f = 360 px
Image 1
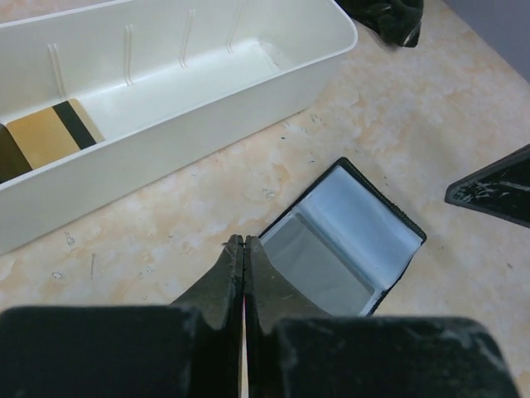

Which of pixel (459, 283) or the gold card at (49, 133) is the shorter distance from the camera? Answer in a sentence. In the comparison between pixel (459, 283) and the gold card at (49, 133), the closer to the camera is the gold card at (49, 133).
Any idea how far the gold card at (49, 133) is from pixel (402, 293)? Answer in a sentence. Pixel (402, 293) lies at a distance from the gold card at (49, 133) of about 30.6 centimetres.
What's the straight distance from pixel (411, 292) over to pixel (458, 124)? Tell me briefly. Pixel (411, 292) and pixel (458, 124) are 22.8 centimetres apart.
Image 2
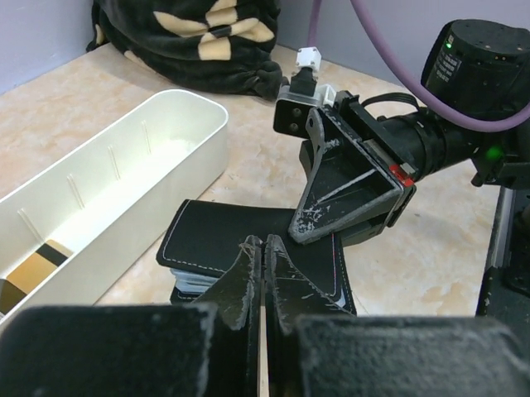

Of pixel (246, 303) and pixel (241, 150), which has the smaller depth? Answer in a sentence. Pixel (246, 303) and pixel (241, 150) differ in depth, and the closer of them is pixel (246, 303).
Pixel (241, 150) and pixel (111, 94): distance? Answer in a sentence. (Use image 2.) In the real scene, pixel (241, 150) and pixel (111, 94) are separated by 24.1 centimetres, point to point.
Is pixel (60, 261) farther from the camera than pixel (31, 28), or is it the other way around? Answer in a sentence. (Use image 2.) Of the pair pixel (60, 261) and pixel (31, 28), the one farther out is pixel (31, 28).
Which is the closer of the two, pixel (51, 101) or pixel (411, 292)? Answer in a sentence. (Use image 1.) For pixel (51, 101) versus pixel (411, 292), closer to the camera is pixel (51, 101).
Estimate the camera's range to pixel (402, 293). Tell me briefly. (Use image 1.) Looking through the camera, pixel (402, 293) is about 30.3 centimetres away.
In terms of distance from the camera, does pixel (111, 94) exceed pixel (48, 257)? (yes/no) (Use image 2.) yes
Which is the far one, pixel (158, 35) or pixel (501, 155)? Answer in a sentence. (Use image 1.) From the camera's viewpoint, the farther of pixel (158, 35) and pixel (501, 155) is pixel (501, 155).
